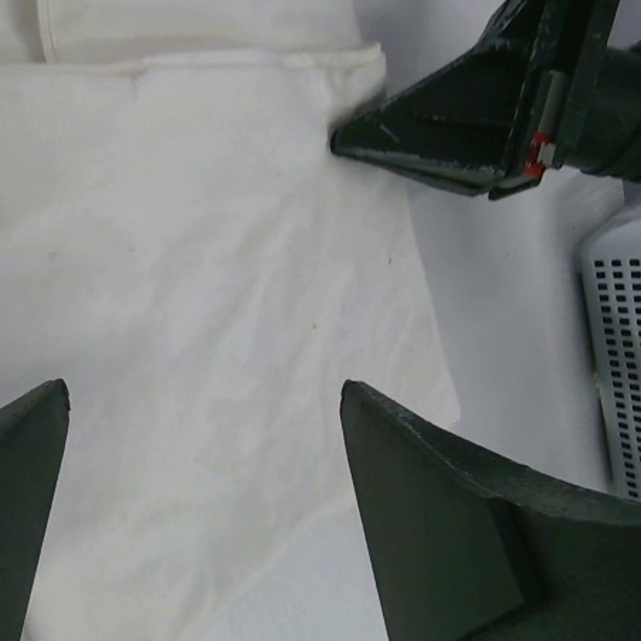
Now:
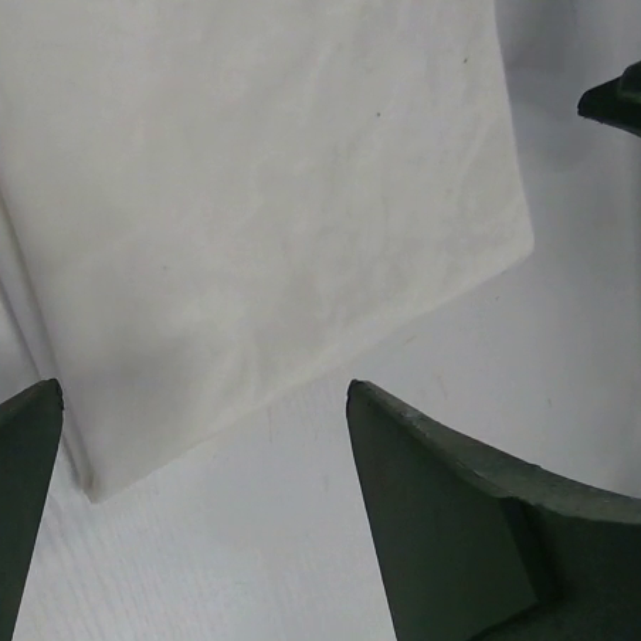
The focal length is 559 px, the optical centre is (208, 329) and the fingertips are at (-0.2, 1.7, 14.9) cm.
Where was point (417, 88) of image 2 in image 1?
[348, 295]
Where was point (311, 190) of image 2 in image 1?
[256, 410]
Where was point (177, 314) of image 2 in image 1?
[136, 555]
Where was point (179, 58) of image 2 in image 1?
[132, 328]
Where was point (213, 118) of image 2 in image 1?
[165, 371]
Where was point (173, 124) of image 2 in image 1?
[129, 386]
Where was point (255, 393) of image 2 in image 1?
[213, 607]
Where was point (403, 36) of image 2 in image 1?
[331, 252]
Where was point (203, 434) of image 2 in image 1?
out of view
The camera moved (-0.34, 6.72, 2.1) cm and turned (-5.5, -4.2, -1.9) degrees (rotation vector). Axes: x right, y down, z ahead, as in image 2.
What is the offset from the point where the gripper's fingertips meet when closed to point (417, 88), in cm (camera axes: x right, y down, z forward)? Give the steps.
Match in image 1: (348, 295)
Lens distortion: small
With the camera's turn undone = (348, 295) rotated by (5.5, 4.2, 1.9) degrees = (396, 245)
Shift in y = 245 - 88 = 157 px
Pixels from centre = 245 - 329 = -84 px
Depth = (focal length * move down - pixels from centre * move ahead) / shift = (559 * 6.72 - (-84) * 2.1) / 157 = (3756.48 - (-176.4)) / 157 = 3932.88 / 157 = 25.1 cm
Right of the camera = (x - centre x) * depth / focal length = (417 - 208) * 25.1 / 559 = 9.4 cm
Down from the camera = (y - centre y) * depth / focal length = (88 - 329) * 25.1 / 559 = -10.8 cm
From the fingertips = (right, down, depth) - fingertips = (9.4, -10.8, 25.1) - (-0.2, 1.7, 14.9) = (9.6, -12.5, 10.2) cm
Would the fingertips close on that exact spot? no
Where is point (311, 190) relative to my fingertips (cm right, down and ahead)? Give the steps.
Match in image 1: (256, 410)
Lens distortion: small
With the camera's turn undone = (256, 410) rotated by (5.5, 4.2, 1.9) degrees = (295, 358)
Shift in y = 358 - 190 = 168 px
Pixels from centre = 358 - 329 = 29 px
Depth = (focal length * move down - pixels from centre * move ahead) / shift = (559 * 6.72 - 29 * 2.1) / 168 = (3756.48 - 60.9) / 168 = 3695.58 / 168 = 22.0 cm
Right of the camera = (x - centre x) * depth / focal length = (311 - 208) * 22.0 / 559 = 4.1 cm
Down from the camera = (y - centre y) * depth / focal length = (190 - 329) * 22.0 / 559 = -5.5 cm
From the fingertips = (right, down, depth) - fingertips = (4.1, -5.5, 22.0) - (-0.2, 1.7, 14.9) = (4.3, -7.2, 7.1) cm
Would the fingertips close on that exact spot? no
